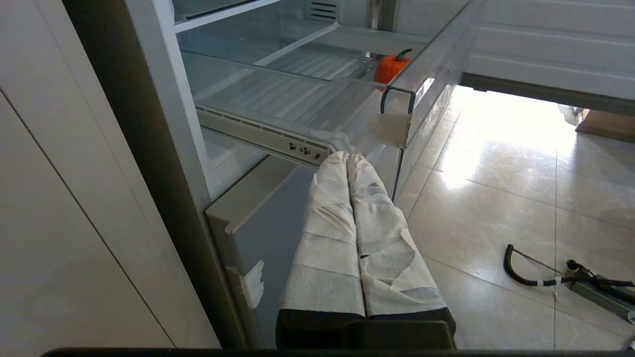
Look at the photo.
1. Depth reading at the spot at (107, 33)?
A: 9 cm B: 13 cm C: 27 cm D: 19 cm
C
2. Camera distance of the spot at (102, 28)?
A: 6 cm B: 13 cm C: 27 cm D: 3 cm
C
